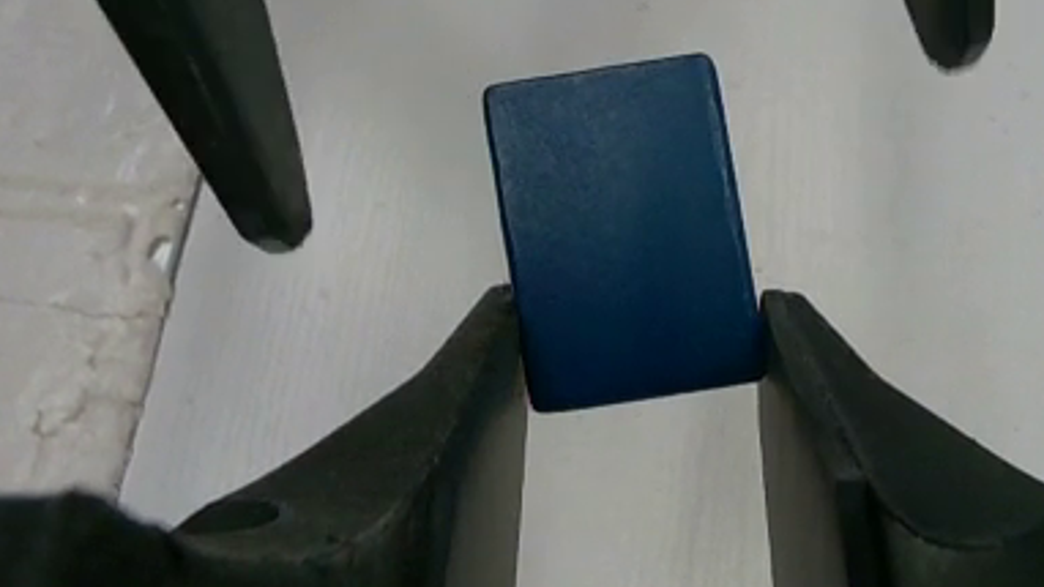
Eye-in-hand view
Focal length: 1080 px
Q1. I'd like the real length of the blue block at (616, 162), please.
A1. It's about 4.1cm long.

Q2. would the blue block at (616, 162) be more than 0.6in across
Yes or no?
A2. yes

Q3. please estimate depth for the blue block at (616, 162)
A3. Approximately 13.6cm.

